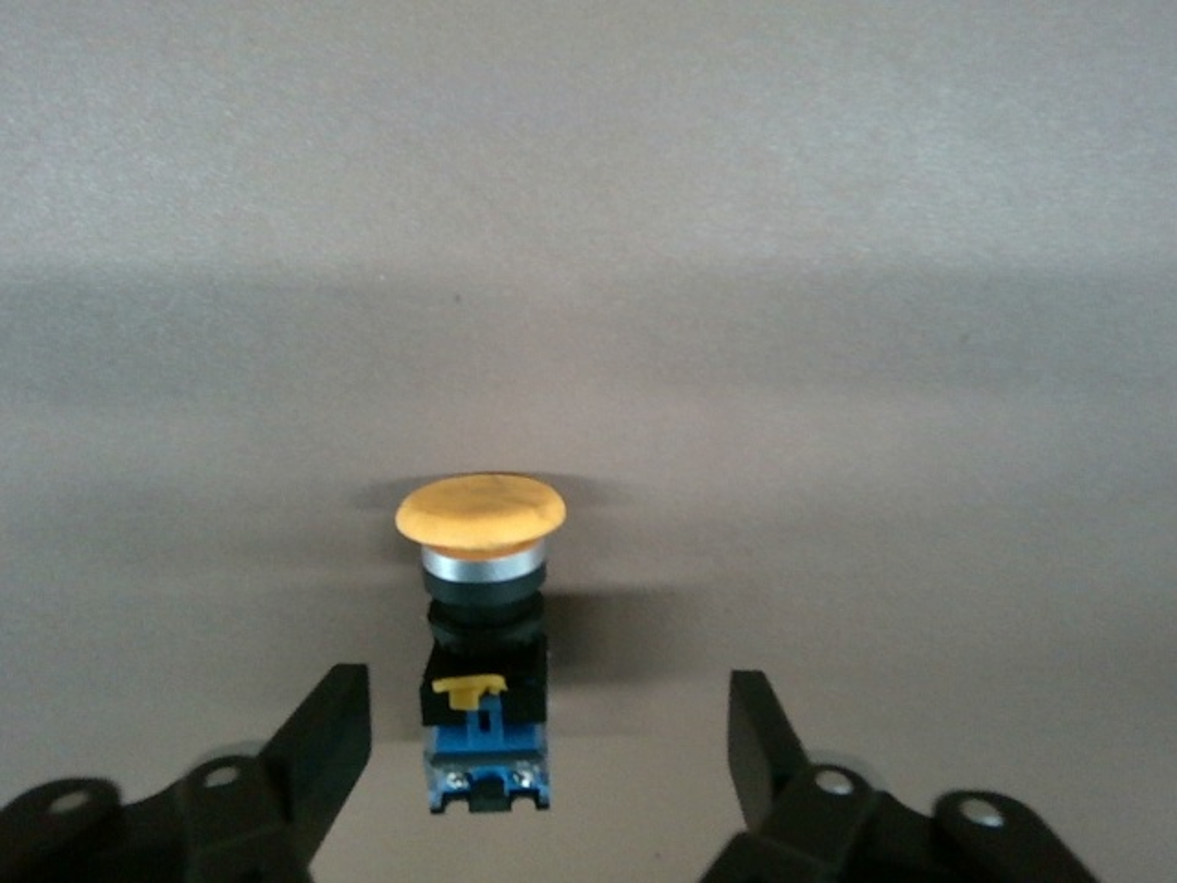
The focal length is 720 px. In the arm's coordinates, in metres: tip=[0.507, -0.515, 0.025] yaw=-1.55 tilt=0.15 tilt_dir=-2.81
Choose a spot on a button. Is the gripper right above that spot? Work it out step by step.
Button: pixel (482, 628)
Spot straight below the gripper: (549, 718)
Gap right in the image ≈ -0.015 m
Gap up in the image ≈ 0.021 m
Image right, in the arm's axes = (cos(yaw), sin(yaw)) = (cos(-1.55), sin(-1.55)) = (0.021, -1.000)
Image up, in the arm's axes = (-sin(yaw), cos(yaw)) = (1.000, 0.021)
Move = gap right × image right + gap up × image up = -0.015 × (0.021, -1.000) + 0.021 × (1.000, 0.021) = (0.021, 0.015) m
Target = tip + move = (0.507, -0.515) + (0.021, 0.015) = (0.528, -0.500) m
Distance to move = √(0.021² + 0.015²) = 0.026 m
Lined up (within 0.02 m)? 0.026 ≥ 0.02, so no
